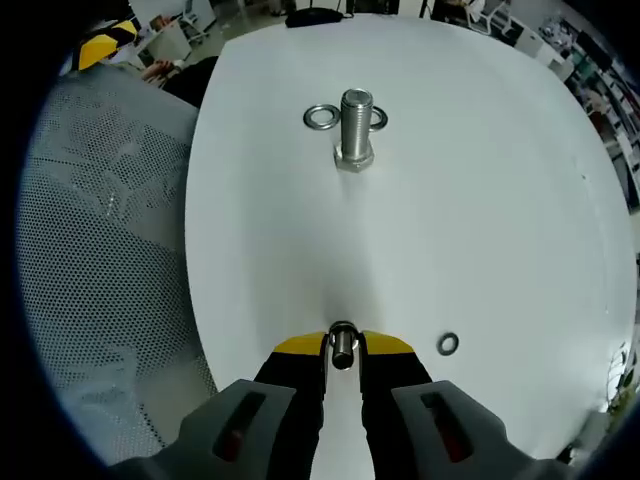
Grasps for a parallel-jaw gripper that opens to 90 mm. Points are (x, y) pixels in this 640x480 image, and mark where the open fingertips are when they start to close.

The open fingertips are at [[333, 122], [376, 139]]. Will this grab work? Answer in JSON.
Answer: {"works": true}

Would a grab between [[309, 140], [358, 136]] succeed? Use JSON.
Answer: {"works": false, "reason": "finger_hits_object"}

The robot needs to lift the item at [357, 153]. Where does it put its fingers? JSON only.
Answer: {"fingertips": [[332, 129], [379, 128]]}

